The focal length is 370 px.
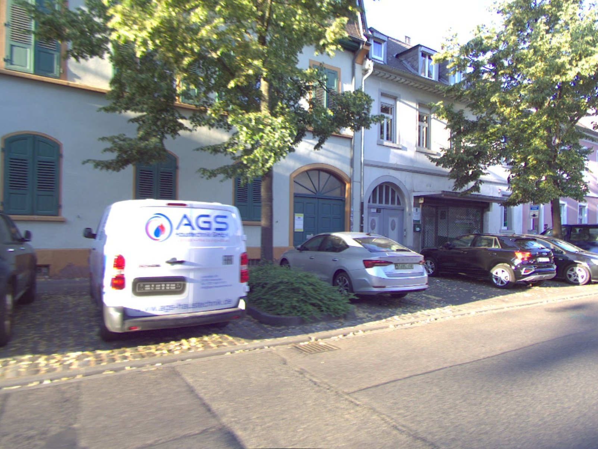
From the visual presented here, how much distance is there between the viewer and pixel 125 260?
427 cm

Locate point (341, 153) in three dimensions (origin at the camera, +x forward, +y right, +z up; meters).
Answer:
(15.09, 1.70, 2.77)

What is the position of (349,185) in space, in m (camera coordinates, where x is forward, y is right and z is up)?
(15.32, 2.07, 1.57)

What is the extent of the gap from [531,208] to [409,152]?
9.79 m

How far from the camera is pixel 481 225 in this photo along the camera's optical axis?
66.4ft

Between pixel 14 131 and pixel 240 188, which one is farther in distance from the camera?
pixel 240 188

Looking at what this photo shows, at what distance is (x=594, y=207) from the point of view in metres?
28.4

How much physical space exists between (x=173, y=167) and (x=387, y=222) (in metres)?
9.78

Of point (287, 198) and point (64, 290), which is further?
point (287, 198)

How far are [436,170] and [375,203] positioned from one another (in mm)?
4136

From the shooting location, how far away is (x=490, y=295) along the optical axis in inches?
350

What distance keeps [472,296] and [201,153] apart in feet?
29.2

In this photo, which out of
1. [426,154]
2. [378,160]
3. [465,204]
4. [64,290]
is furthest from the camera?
[465,204]

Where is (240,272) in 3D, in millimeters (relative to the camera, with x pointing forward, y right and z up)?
(5110, -823, -637)

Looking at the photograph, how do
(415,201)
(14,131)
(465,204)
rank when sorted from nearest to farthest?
(14,131), (415,201), (465,204)

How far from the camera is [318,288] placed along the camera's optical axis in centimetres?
661

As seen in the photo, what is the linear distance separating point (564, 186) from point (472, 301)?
9728 millimetres

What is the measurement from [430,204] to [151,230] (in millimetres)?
17102

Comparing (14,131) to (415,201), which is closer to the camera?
(14,131)

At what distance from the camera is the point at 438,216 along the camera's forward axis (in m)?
19.6

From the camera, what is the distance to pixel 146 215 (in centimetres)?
442

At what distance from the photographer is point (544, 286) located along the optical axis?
1055 cm

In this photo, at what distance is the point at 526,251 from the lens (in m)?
10.4
